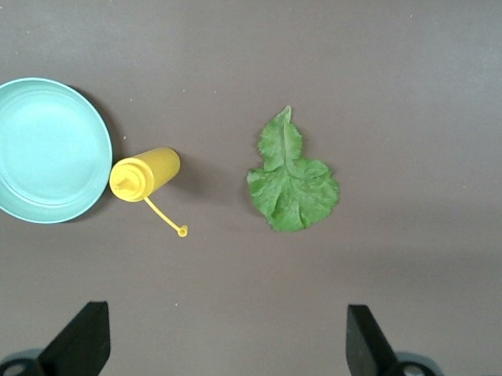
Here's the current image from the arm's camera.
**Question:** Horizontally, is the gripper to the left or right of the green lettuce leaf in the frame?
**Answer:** left

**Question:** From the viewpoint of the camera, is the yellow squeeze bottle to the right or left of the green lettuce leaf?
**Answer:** left

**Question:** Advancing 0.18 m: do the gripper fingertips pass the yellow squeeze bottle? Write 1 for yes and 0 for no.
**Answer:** 0

